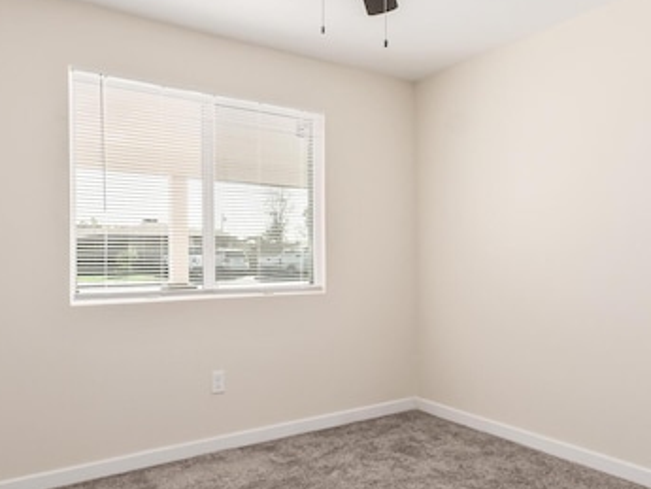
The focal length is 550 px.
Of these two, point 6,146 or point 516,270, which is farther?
point 516,270

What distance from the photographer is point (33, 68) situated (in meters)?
2.80

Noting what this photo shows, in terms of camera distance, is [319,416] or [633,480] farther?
[319,416]

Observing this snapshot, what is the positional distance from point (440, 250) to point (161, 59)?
214cm

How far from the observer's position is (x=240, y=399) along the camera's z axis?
3.33 meters

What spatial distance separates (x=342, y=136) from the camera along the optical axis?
3.76m

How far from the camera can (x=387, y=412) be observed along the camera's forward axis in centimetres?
389

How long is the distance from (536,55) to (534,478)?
2.34 metres

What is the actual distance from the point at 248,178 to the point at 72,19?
1226mm

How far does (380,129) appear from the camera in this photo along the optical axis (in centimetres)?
393

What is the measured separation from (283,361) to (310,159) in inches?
52.9

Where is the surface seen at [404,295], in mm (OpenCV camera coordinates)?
(591, 377, 4024)

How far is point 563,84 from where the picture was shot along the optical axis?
302cm

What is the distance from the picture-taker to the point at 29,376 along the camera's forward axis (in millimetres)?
2751

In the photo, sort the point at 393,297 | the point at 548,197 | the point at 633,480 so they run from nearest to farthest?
the point at 633,480 < the point at 548,197 < the point at 393,297

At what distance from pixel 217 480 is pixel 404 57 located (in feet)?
9.00

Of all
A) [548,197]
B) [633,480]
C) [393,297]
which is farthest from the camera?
[393,297]

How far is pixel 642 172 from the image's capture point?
8.62 feet

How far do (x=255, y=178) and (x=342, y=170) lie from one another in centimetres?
60

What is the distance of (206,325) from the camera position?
3235 millimetres

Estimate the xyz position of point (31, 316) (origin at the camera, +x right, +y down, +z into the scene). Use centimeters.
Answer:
(-141, 35, 276)

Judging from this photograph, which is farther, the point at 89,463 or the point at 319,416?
the point at 319,416

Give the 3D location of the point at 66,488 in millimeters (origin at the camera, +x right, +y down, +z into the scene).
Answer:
(-1253, 1191, 2776)
